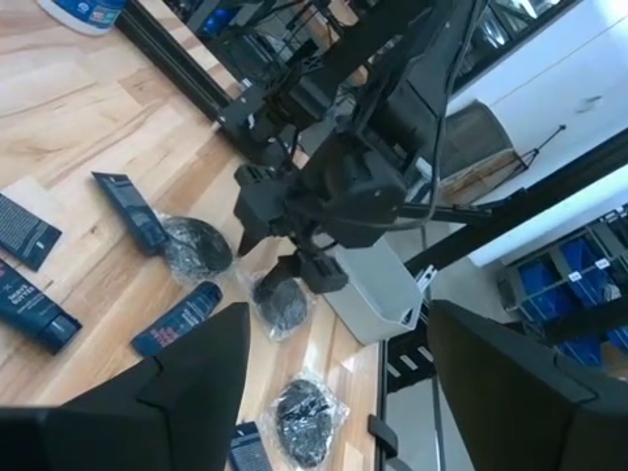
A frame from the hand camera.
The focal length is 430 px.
Prompt: Quick one: depth of the point at (589, 124)? Report lengths in millimetres.
Response: 4191 millimetres.

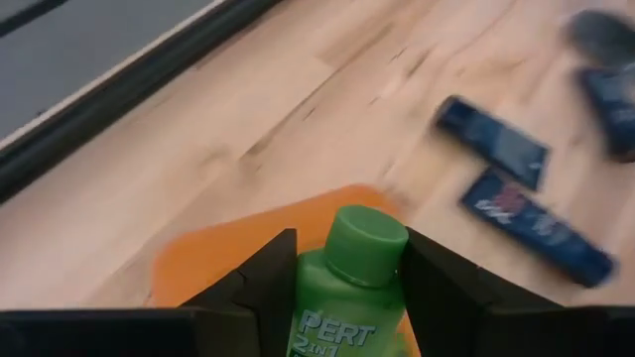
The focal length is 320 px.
Prompt: Quick one: depth of the point at (444, 31)? Report lengths in millimetres.
Response: 324 millimetres.

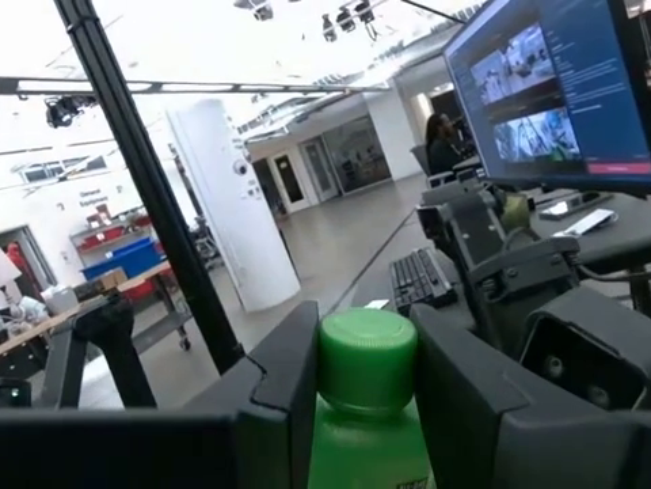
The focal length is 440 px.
Prompt: Quick one: depth of the point at (357, 170)? Report lengths in millimetres.
Response: 6070 millimetres.

